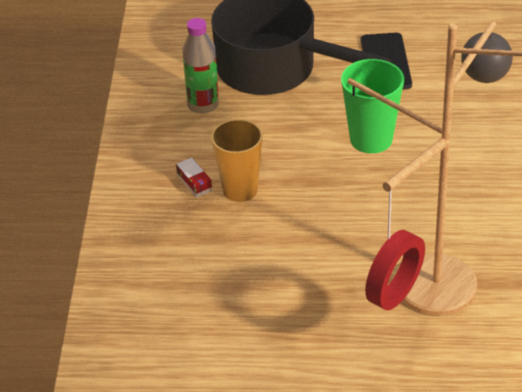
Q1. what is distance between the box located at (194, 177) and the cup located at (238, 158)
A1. approx. 0.1 metres

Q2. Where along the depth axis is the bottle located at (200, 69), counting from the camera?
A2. approx. 2.4 metres

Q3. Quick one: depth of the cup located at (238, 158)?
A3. approx. 2.2 metres

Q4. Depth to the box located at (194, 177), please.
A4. approx. 2.3 metres

